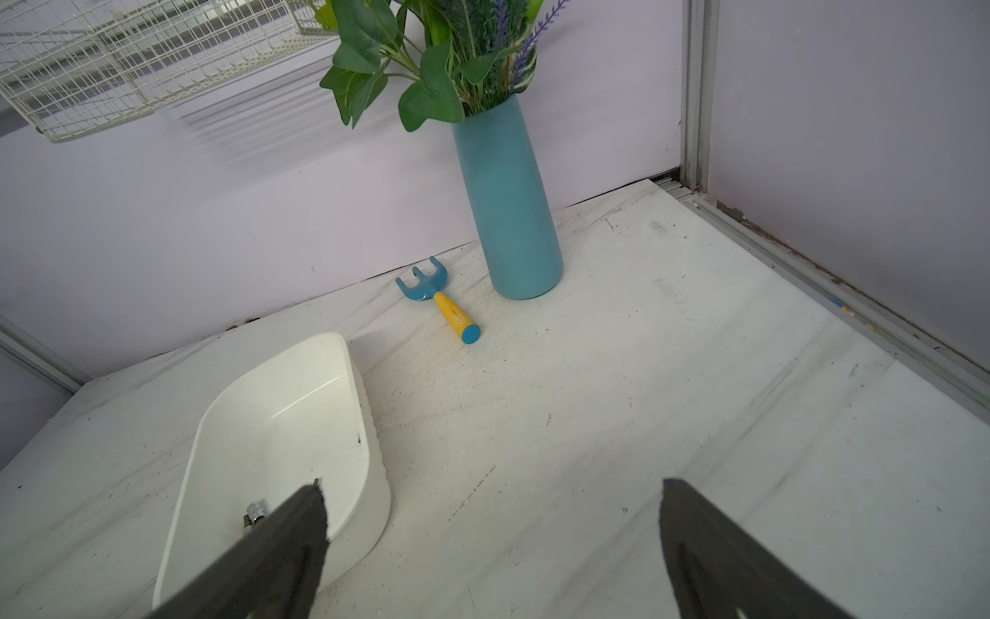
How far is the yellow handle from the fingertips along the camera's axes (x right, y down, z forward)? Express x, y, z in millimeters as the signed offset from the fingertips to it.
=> [-24, -17, 320]
